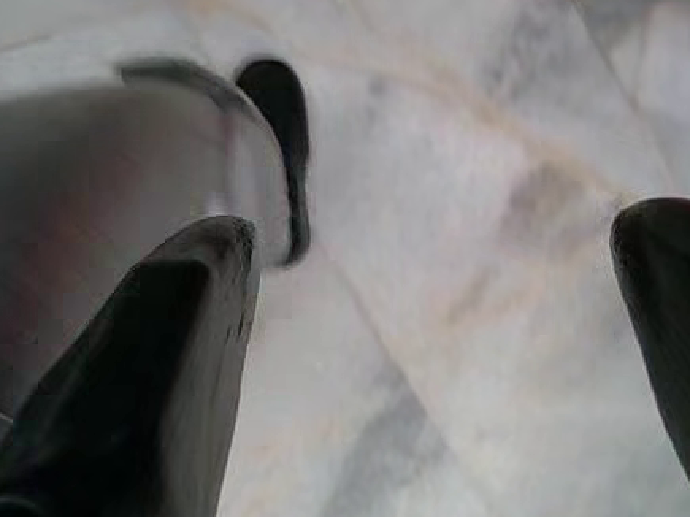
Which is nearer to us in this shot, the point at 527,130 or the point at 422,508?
the point at 527,130
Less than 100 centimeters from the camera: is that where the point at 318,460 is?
yep
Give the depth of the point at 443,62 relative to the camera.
57.8 centimeters
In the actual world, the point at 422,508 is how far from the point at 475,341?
18.8 centimeters
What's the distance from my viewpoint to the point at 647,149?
60.2 centimeters
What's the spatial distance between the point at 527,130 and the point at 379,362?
26.6 centimeters
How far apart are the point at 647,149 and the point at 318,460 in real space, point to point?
44.6 centimeters
